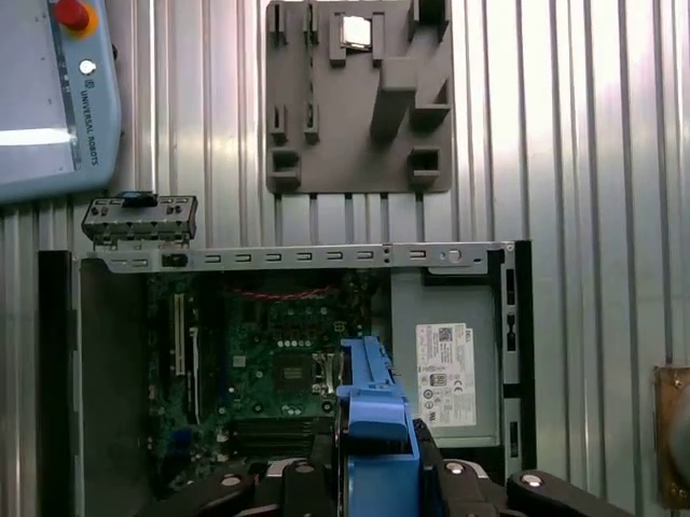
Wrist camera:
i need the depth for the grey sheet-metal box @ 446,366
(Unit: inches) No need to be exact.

13

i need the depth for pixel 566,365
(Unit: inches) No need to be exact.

19

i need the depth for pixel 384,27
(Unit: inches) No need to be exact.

18

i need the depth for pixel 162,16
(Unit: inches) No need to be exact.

19

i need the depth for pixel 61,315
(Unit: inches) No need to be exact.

12

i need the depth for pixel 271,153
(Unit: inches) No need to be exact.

17

